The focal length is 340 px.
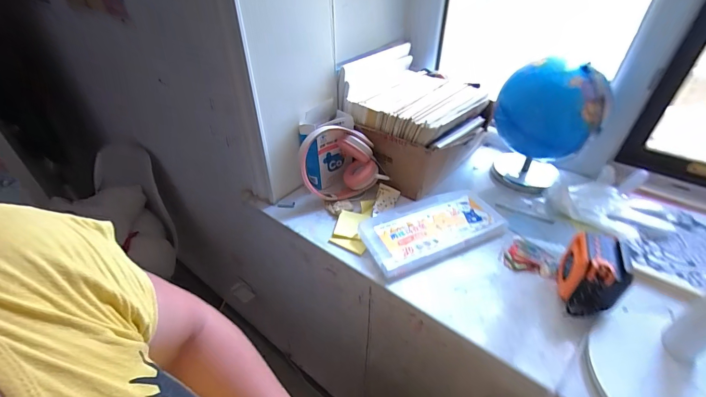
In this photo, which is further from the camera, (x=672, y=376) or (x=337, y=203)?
(x=337, y=203)

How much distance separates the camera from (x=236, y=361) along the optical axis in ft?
1.36

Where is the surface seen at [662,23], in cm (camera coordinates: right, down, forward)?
(61.2, -34.6, 66.8)

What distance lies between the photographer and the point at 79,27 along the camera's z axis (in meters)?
1.04

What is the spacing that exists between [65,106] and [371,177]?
122.4 centimetres

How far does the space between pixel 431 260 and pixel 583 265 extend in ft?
0.78

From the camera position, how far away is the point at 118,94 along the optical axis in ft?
3.65

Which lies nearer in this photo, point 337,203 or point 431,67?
point 337,203

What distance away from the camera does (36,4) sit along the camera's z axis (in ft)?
3.71

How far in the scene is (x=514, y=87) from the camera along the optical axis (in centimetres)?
73.1

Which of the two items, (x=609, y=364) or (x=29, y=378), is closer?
(x=29, y=378)

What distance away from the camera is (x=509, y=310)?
56.4 centimetres

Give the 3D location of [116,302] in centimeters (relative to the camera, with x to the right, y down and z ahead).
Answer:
(-16.8, 7.4, 24.0)

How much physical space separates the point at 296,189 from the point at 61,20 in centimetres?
99.3

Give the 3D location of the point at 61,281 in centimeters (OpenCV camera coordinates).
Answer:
(-18.1, 5.1, 21.0)

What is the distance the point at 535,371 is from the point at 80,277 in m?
0.55

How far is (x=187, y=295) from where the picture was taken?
1.296ft

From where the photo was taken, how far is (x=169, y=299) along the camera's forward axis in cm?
37.8

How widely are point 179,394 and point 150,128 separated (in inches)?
43.91

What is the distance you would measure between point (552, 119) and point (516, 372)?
491mm

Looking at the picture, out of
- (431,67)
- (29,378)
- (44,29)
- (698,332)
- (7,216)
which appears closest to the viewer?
(29,378)

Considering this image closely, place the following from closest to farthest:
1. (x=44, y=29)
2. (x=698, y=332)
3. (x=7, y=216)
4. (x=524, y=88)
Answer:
(x=7, y=216), (x=698, y=332), (x=524, y=88), (x=44, y=29)

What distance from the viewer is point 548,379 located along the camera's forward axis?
476 mm
